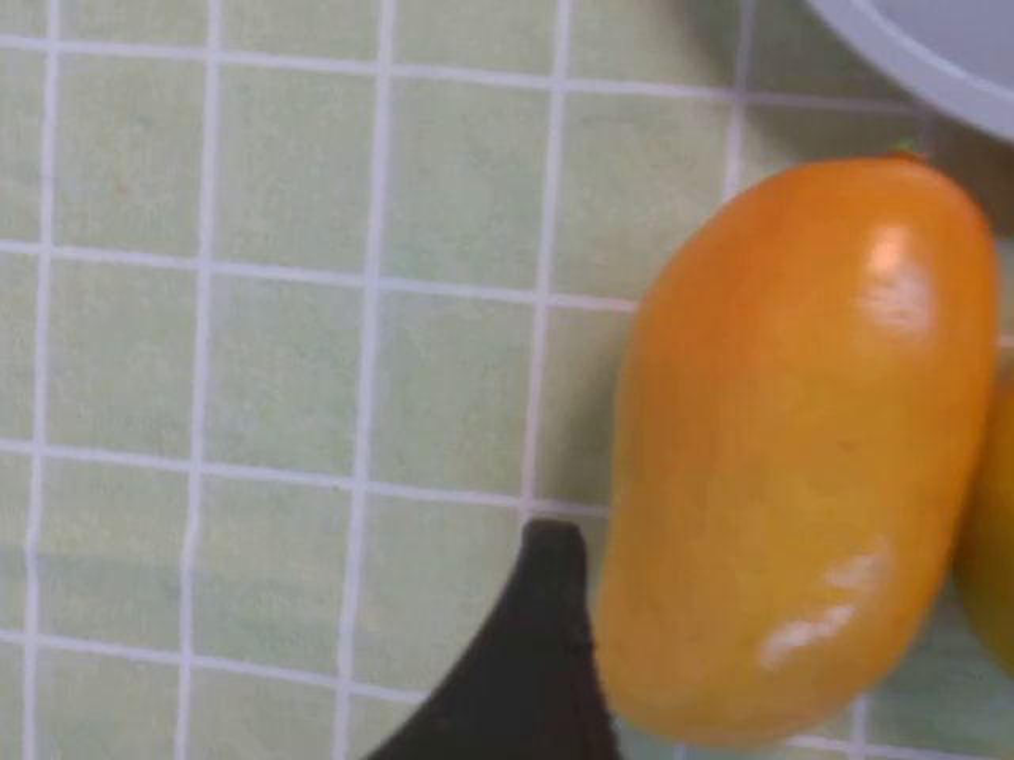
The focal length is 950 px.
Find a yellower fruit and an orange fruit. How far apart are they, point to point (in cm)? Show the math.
Yellower fruit: at (998, 524), depth ≈ 16.8 cm
Orange fruit: at (808, 445), depth ≈ 15.7 cm
Difference across the image ≈ 3.9 cm
Depth difference = 16.8 − 15.7 = 1.1 cm
Straight-line distance = √(difference across the image² + depth difference²) = √(3.9² + 1.1²) = 4.1 cm
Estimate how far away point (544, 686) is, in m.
0.075
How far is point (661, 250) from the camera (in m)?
0.213
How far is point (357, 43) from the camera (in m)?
0.219
